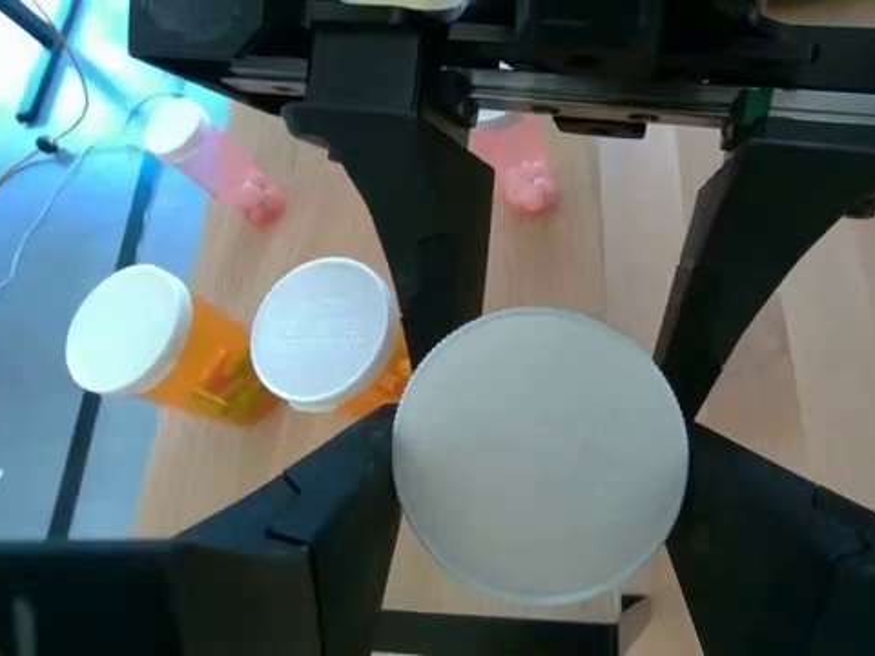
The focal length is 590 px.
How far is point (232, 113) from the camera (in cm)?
33.4
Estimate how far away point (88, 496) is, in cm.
143.9
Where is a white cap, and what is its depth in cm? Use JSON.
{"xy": [323, 339], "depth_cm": 18.0}
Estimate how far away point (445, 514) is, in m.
0.10
